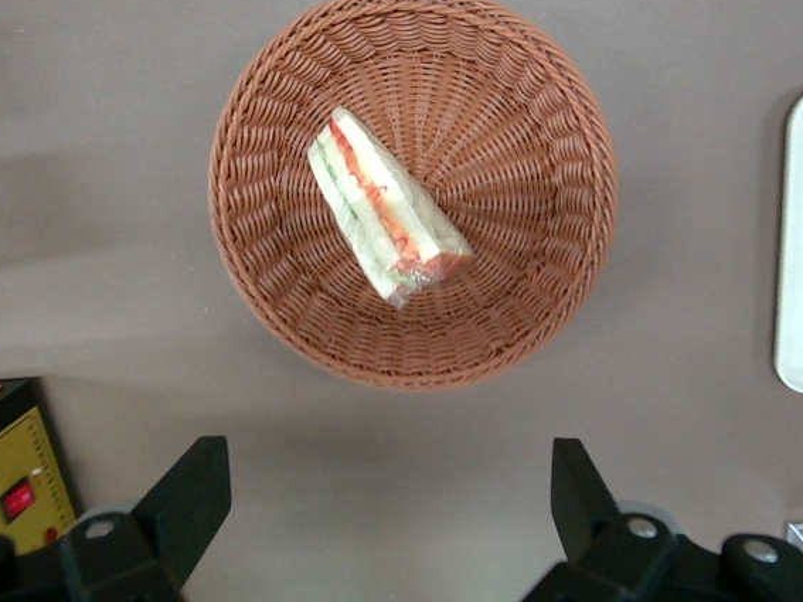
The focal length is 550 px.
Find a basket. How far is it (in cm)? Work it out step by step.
Pixel: (544, 105)
Opposite edges: (286, 29), (539, 345)
Size in pixels = √((539 − 286)² + (345 − 29)²) = 405 px
Physical size ≈ 28.5 cm
Distance = focal length × physical size / size in pixels = 550 × 28.5 / 405 = 38.7 cm
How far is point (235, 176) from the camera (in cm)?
39.7
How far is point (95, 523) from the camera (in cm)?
10.5
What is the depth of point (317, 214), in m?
0.436
